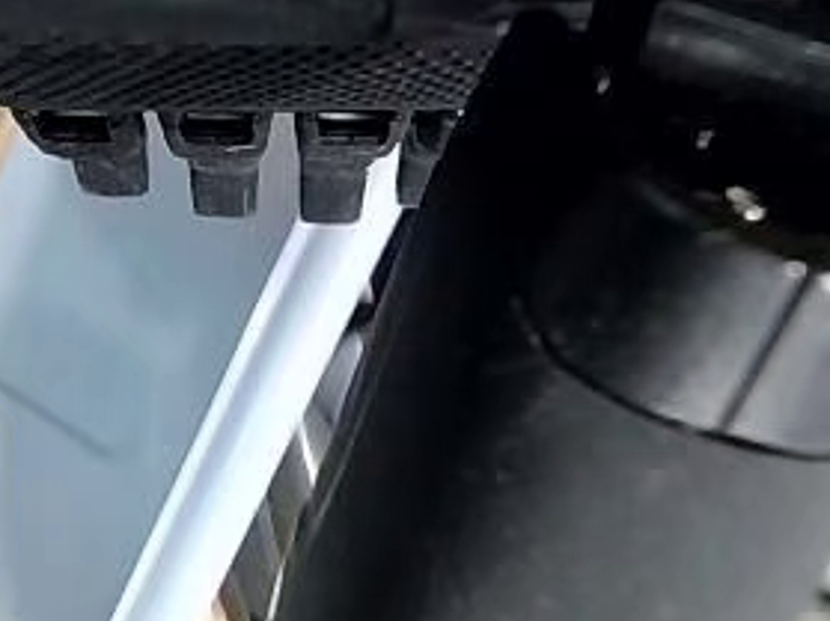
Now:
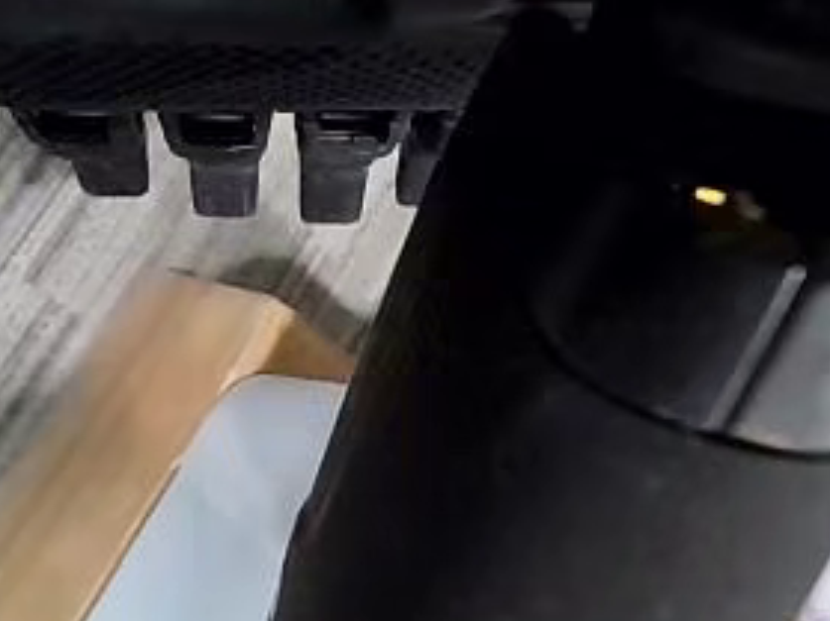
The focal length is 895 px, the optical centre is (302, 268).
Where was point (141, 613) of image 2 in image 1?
hidden
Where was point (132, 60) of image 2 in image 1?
on the gripper
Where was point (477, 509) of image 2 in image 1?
on the gripper
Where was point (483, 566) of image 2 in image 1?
on the gripper
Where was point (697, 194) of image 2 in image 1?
on the gripper
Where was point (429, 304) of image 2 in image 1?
on the gripper
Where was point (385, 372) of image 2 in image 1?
on the gripper
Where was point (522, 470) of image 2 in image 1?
on the gripper
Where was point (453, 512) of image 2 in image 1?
on the gripper
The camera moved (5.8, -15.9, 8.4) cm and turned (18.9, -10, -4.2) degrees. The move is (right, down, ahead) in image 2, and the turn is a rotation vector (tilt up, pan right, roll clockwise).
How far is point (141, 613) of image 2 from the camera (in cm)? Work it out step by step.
In image 1: hidden, so can't triangulate
Depth ≈ 46.8 cm
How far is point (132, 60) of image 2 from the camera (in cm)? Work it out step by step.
In image 1: it moves with the camera, so can't triangulate
Depth ≈ 9.5 cm
